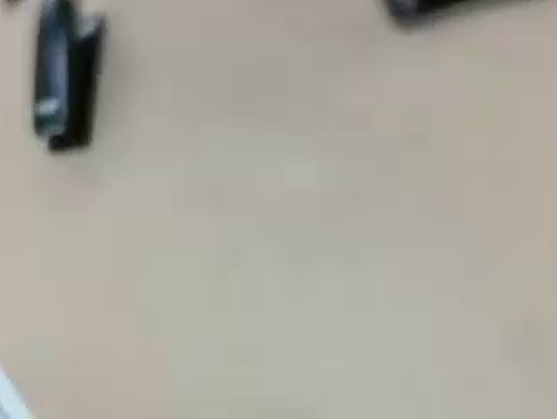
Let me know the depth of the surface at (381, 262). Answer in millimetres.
About 377 mm.
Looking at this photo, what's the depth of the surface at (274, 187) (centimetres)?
That's 41.0 cm.
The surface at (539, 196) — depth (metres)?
0.375 m.
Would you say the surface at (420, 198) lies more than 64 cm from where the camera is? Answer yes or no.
no
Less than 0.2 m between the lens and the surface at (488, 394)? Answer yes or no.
no
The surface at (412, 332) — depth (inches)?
Roughly 14.0 in.
